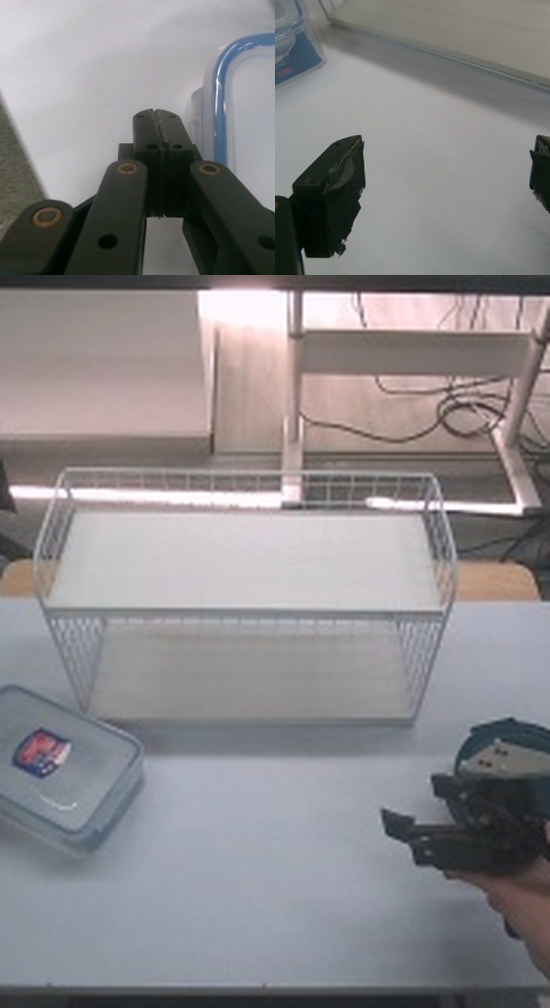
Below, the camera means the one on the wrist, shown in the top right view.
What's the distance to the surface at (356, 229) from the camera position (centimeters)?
20.9 centimeters
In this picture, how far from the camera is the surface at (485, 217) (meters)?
0.189 meters
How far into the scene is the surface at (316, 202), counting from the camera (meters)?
0.069 meters
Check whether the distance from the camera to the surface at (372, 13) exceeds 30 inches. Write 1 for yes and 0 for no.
0
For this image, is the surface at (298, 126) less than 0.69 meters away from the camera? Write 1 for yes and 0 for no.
1
